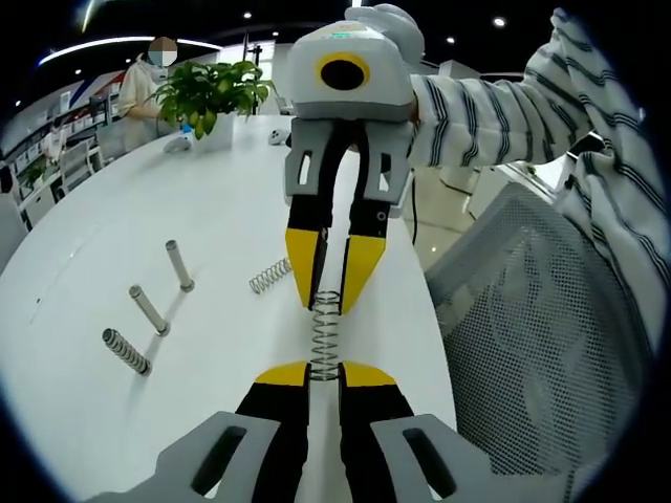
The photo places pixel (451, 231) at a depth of 208.3 cm.
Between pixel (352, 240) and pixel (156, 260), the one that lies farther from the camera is pixel (156, 260).
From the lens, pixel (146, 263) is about 21.3 cm away.
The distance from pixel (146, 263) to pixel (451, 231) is 242.7 cm.
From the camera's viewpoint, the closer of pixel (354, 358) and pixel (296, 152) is pixel (296, 152).
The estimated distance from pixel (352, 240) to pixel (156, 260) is 25.4 cm.
